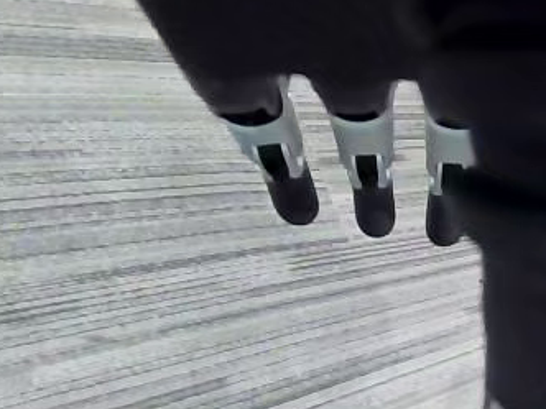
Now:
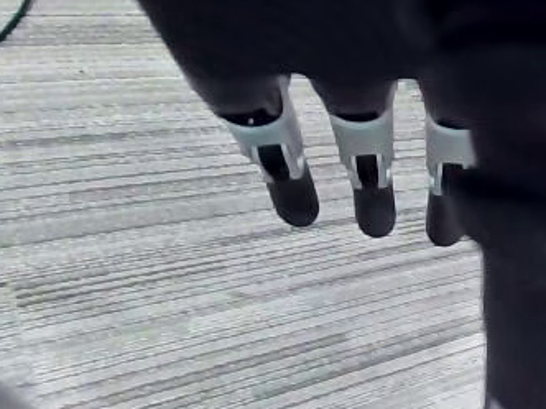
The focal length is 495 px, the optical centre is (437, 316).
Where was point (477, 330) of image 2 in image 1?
[374, 369]
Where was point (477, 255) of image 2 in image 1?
[373, 291]
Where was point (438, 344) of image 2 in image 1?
[330, 385]
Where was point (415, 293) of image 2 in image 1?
[305, 331]
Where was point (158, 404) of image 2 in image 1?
out of view
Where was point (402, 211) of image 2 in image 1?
[292, 244]
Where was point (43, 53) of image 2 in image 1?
out of view
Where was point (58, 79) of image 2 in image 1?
out of view
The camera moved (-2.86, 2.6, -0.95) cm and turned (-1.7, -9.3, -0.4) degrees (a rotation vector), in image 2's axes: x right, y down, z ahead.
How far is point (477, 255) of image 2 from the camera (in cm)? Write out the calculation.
Same point in image 1: (373, 291)
Lens distortion: small
Without the rotation = (373, 291) rotated by (1.7, 9.3, 0.4) degrees = (454, 276)
Disparity in x = 454 − 477 = -23 px
Pixels from centre = 454 − 437 = 17 px
Depth = (focal length × move right − pixels from centre × move ahead) / disparity = (495 × (-2.86) − 17 × (-0.95)) / (-23) = (-1415.7 − (-16.15)) / (-23) = -1399.55 / (-23) = 60.9 cm
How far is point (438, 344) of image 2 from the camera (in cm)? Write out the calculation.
Same point in image 1: (330, 385)
Lens distortion: small
Without the rotation = (330, 385) rotated by (1.7, 9.3, 0.4) degrees = (412, 368)
Disparity in x = 412 − 438 = -26 px
Pixels from centre = 412 − 437 = -25 px
Depth = (focal length × move right − pixels from centre × move ahead) / disparity = (495 × (-2.86) − (-25) × (-0.95)) / (-26) = (-1415.7 − 23.75) / (-26) = -1439.45 / (-26) = 55.4 cm
